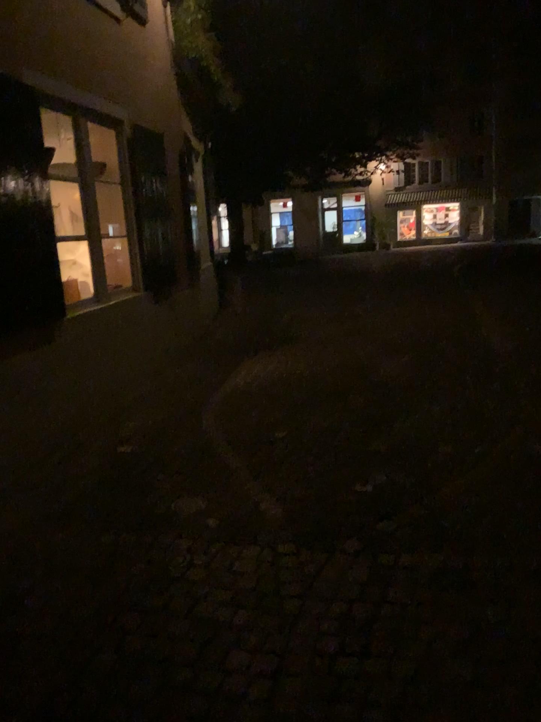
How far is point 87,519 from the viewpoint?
302 cm

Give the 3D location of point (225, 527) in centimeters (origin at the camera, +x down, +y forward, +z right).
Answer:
(84, 291, -21)

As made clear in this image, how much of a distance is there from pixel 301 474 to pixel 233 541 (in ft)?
2.56

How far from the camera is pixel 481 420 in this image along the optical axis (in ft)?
13.2

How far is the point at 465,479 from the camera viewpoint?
10.5 feet

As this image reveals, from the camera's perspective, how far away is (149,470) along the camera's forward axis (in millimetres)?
3566

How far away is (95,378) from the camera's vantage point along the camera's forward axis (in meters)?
4.53

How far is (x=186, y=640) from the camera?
2164mm

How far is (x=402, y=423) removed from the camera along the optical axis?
13.4 feet

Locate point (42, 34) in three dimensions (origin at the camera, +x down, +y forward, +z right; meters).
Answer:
(-2.05, 3.88, -1.46)

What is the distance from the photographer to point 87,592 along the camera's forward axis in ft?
8.03

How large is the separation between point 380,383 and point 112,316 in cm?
225

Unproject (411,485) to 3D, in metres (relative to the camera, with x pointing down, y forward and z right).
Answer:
(0.70, 3.20, 0.76)

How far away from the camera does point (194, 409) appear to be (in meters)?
4.64

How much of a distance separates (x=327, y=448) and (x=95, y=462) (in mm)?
1434

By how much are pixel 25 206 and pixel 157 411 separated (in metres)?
1.76
